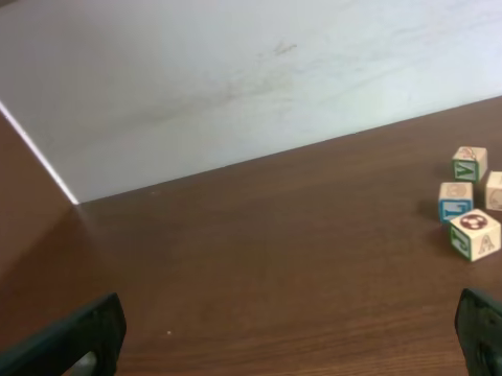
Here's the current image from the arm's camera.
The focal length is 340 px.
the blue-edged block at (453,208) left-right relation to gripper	right
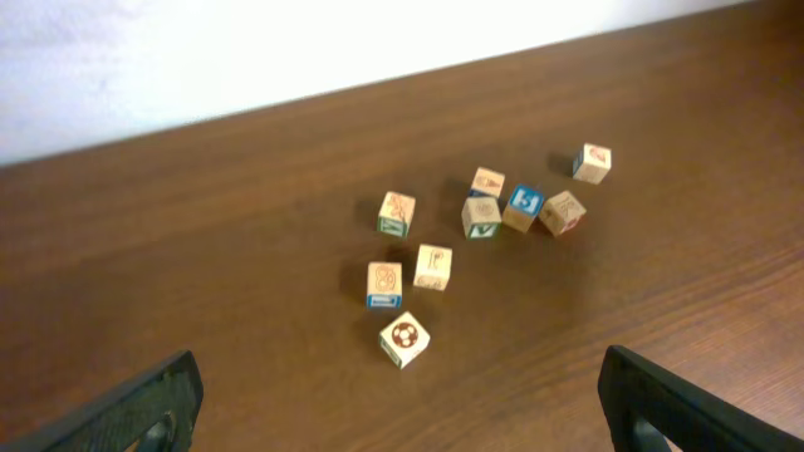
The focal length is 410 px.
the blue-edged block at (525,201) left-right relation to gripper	right
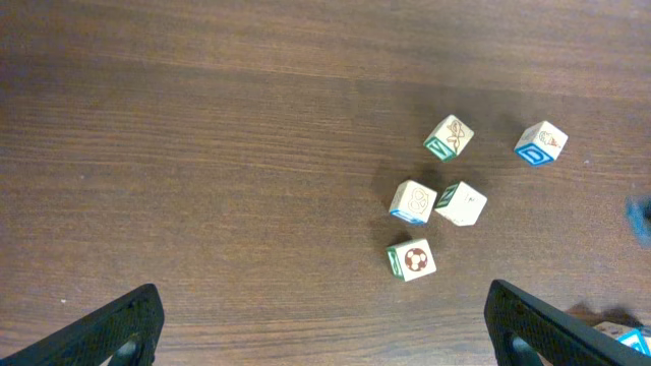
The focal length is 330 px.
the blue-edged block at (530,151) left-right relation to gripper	right
